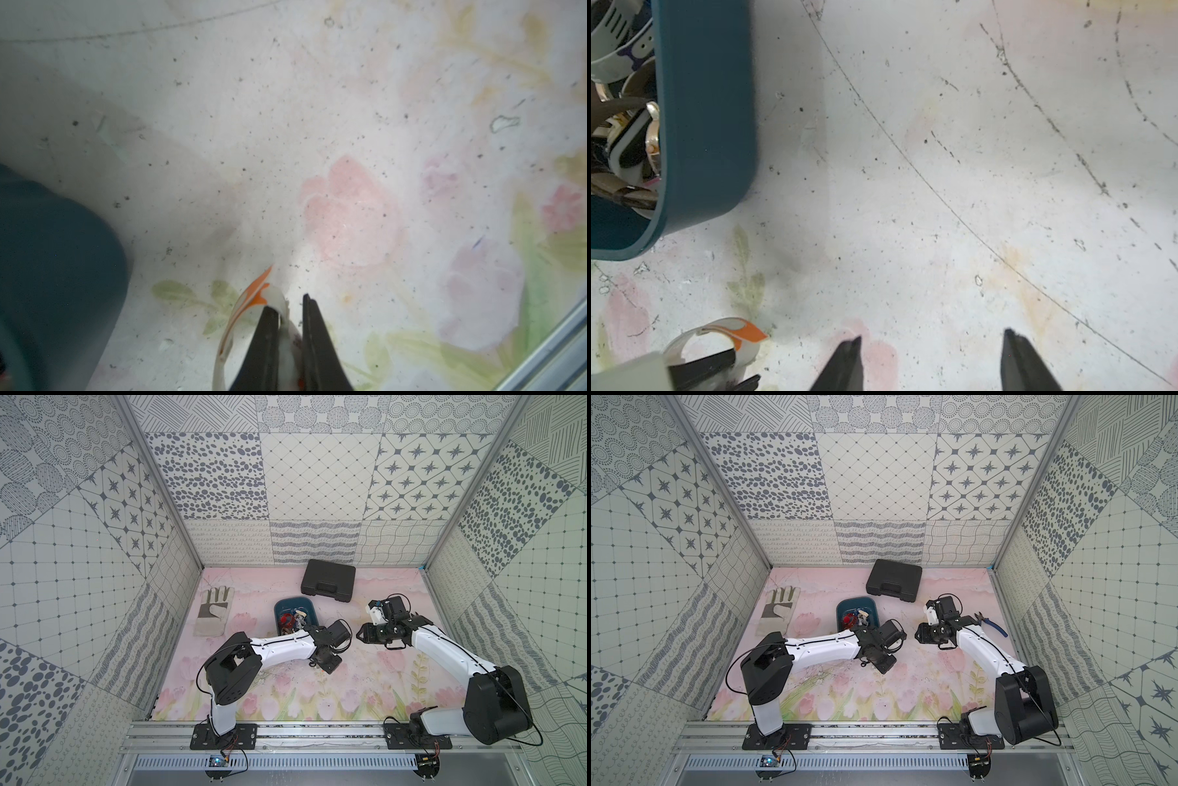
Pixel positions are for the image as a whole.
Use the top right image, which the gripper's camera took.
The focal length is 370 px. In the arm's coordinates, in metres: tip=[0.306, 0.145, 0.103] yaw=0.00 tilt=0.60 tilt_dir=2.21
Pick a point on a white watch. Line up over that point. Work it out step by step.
White watch: pixel (610, 23)
Spot straight below the gripper: (1000, 262)
Error right in the image ≈ -0.212 m
Error up in the image ≈ 0.116 m
Image right, in the arm's axes = (cos(yaw), sin(yaw)) = (cos(0.00), sin(0.00)) = (1.000, 0.000)
Image up, in the arm's axes = (-sin(yaw), cos(yaw)) = (0.000, 1.000)
Move = error right × image right + error up × image up = -0.212 × (1.000, 0.000) + 0.116 × (0.000, 1.000) = (-0.212, 0.116) m
Target = tip + move = (0.306, 0.145) + (-0.212, 0.116) = (0.094, 0.261) m
Length of the move = √((-0.212)² + 0.116²) = 0.242 m
Lined up already (within 0.02 m)? 0.242 ≥ 0.02, so no
